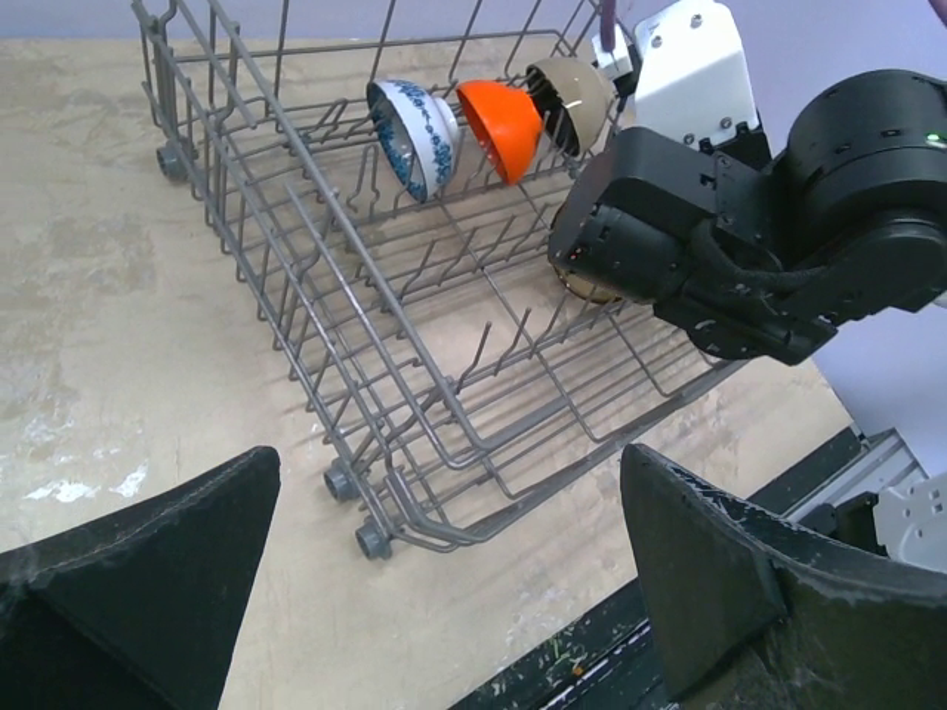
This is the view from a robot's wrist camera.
Looking down the gripper's axis, how far ahead of the tips is the rack near x=475, y=369? (Unit: inches) Roughly is fine.
Answer:
11 in.
How far forward, along the gripper's axis, is the blue-and-white bowl near x=416, y=124 from the tips of the jaws? (Unit: inches) Roughly is fine.
Answer:
16 in.
Please report the left/right offset of the blue-and-white bowl near x=416, y=124 from the gripper. (Unit: inches) Roughly is fine.
Answer:
2 in to the left.
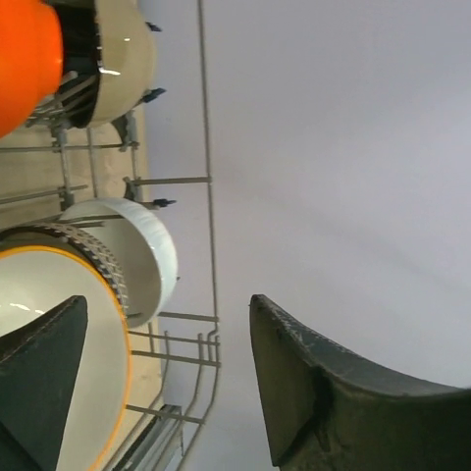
Looking down the gripper's axis, how far ahead of the tips is the orange-red bowl near x=0, y=46? (Unit: inches) Roughly is fine.
Answer:
4 in.
How far forward, along the gripper's axis, is the white bowl near x=139, y=240 from the tips of the jaws? (Unit: inches) Roughly is fine.
Answer:
5 in.
Please report the left/right offset of the orange-red bowl near x=0, y=46 from the gripper. (Unit: inches) Roughly is fine.
Answer:
3 in to the left.
